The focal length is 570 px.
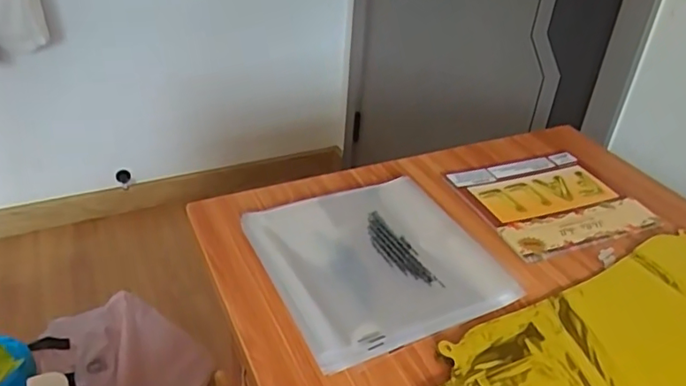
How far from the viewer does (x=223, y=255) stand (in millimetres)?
567

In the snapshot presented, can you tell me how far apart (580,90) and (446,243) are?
0.582 metres

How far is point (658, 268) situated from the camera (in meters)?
0.571

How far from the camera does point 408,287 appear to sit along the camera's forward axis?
0.530m

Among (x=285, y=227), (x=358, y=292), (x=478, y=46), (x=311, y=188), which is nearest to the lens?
(x=358, y=292)

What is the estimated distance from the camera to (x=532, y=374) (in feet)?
1.500

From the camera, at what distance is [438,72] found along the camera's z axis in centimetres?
166.9

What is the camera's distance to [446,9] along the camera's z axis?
1572 mm

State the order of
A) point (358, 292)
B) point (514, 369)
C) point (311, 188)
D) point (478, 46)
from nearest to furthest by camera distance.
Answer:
point (514, 369) → point (358, 292) → point (311, 188) → point (478, 46)

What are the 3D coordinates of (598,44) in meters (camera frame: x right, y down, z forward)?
(0.425, -0.246, 0.955)

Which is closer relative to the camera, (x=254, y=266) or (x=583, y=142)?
(x=254, y=266)

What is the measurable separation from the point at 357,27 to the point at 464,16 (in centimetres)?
31.6

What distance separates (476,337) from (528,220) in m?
0.193

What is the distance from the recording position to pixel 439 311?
50.4 cm

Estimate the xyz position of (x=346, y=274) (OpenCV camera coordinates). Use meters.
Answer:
(0.003, 0.076, 0.533)

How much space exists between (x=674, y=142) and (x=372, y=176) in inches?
23.99

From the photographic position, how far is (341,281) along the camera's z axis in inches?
20.71

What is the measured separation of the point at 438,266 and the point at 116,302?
77.7 cm

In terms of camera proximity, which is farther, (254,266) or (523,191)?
(523,191)

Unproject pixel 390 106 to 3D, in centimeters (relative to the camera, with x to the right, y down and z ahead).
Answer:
(14.5, -26.4, 176.3)

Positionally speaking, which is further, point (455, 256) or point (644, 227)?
point (644, 227)

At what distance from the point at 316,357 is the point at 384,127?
137.3cm

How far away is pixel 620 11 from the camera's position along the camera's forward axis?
35.38 inches
